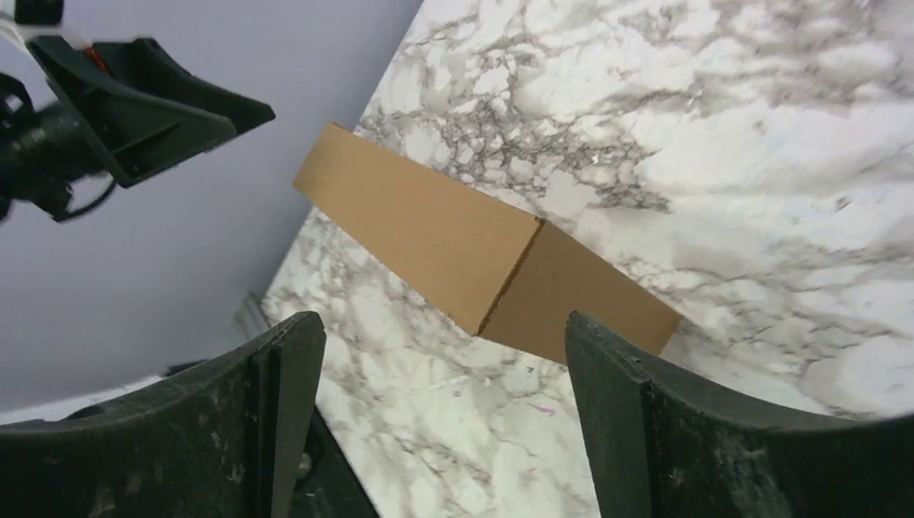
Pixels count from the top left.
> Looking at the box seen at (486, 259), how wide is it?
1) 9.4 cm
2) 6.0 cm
2)
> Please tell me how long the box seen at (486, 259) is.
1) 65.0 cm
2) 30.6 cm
2)
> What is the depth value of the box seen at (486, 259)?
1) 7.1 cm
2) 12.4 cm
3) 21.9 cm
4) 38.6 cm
3)
